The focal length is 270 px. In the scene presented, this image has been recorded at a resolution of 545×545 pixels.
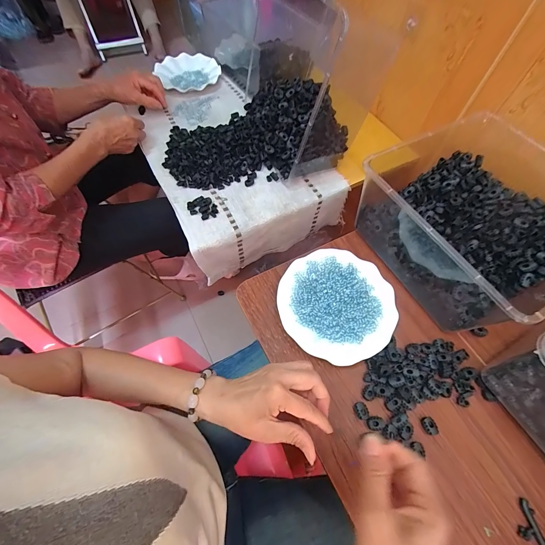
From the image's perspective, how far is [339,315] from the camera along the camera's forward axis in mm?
422

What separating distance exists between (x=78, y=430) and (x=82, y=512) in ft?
0.187

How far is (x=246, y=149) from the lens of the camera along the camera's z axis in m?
0.621

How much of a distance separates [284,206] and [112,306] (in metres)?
0.747

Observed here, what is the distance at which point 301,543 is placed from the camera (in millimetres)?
401

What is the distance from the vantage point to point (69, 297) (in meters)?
0.888

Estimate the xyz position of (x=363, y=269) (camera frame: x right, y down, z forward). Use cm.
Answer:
(15.4, -0.5, 46.1)

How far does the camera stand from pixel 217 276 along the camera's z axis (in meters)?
0.631

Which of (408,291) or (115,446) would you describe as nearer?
(115,446)

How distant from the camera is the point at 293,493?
45.3 cm

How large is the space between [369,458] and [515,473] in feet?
0.834

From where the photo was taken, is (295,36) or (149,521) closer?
(149,521)

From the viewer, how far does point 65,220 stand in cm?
56.2

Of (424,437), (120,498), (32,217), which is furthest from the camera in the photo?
(32,217)

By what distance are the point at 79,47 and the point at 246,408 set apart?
2.050 meters

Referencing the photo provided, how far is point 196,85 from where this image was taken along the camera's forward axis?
2.401 ft

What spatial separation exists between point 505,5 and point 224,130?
2.861 feet

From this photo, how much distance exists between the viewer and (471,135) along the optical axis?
0.561 metres

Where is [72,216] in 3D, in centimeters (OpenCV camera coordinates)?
(-42.9, -11.9, 58.4)

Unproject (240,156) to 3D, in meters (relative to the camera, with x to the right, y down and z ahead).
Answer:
(-0.072, -0.261, 0.614)

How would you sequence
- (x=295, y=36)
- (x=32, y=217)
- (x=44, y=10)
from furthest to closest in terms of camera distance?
1. (x=44, y=10)
2. (x=295, y=36)
3. (x=32, y=217)

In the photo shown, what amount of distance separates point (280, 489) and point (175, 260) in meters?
0.794
